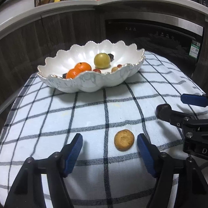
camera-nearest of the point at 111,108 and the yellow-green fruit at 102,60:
the point at 111,108
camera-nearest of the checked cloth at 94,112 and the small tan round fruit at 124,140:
the small tan round fruit
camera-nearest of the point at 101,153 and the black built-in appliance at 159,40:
the point at 101,153
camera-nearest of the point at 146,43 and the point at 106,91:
the point at 106,91
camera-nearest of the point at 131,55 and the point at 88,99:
the point at 88,99
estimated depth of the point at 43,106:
0.201 m
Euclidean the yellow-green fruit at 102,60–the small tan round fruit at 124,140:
0.218 m
